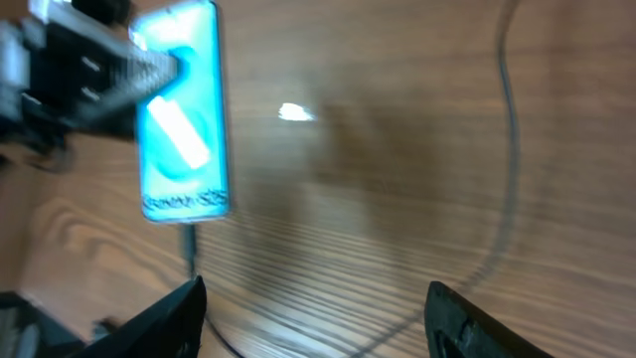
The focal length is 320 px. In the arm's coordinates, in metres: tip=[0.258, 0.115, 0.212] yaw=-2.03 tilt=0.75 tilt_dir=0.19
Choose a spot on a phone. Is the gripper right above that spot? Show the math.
Phone: at (180, 114)
Spot straight below the gripper: (439, 251)
Offset right in the image ≈ -0.129 m
Offset up in the image ≈ 0.094 m
Image right, in the arm's axes = (cos(yaw), sin(yaw)) = (cos(-2.03), sin(-2.03)) = (-0.443, -0.896)
Image up, in the arm's axes = (-sin(yaw), cos(yaw)) = (0.896, -0.443)
Move = offset right · image right + offset up · image up = -0.129 · (-0.443, -0.896) + 0.094 · (0.896, -0.443) = (0.141, 0.074) m
New position = tip + move = (0.258, 0.115) + (0.141, 0.074) = (0.399, 0.189) m
Distance to move = √(0.141² + 0.074²) = 0.159 m
Lined up (within 0.02 m)? 0.159 ≥ 0.02, so no
